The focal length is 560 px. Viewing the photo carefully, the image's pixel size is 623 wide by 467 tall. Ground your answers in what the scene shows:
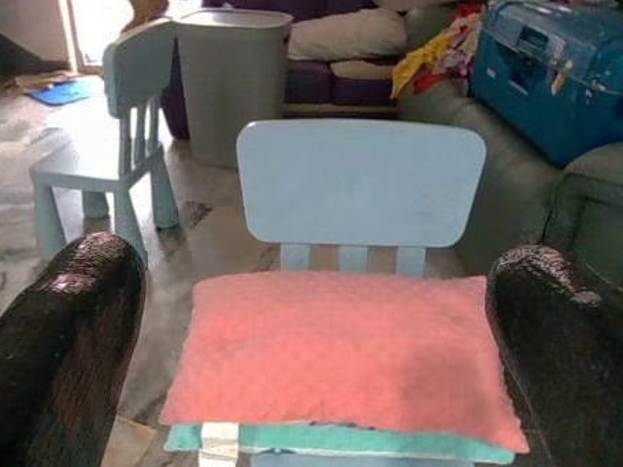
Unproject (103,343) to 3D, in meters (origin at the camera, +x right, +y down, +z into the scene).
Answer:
(-0.030, 0.016, 0.078)

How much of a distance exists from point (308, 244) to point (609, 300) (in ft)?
2.652

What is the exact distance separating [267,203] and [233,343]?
0.752ft

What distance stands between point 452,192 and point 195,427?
506 mm

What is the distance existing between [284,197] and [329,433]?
344 millimetres

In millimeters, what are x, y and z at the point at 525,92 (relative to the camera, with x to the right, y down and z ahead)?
(494, -327, 1305)

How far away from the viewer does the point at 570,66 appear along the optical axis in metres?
1.134

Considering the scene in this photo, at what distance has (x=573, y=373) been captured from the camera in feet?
0.256

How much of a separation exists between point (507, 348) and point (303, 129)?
749 millimetres

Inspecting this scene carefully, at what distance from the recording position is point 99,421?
0.081m

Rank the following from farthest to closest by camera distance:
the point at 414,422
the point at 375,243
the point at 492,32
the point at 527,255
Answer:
the point at 492,32
the point at 375,243
the point at 414,422
the point at 527,255

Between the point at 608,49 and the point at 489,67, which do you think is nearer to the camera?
the point at 608,49

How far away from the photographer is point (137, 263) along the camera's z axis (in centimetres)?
10.7

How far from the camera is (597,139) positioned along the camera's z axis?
1082 millimetres

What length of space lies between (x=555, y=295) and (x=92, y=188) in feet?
4.898

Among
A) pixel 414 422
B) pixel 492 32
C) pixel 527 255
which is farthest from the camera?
pixel 492 32

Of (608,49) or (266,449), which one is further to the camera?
(608,49)

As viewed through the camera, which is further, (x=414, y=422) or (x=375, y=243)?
(x=375, y=243)

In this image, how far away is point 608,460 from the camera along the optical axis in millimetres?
72

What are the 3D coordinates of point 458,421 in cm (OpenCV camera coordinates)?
(17.5, 22.5, 67.7)

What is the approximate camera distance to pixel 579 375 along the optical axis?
77 mm

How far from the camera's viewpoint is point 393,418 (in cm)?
67.7

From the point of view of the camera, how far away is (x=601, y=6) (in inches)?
60.88
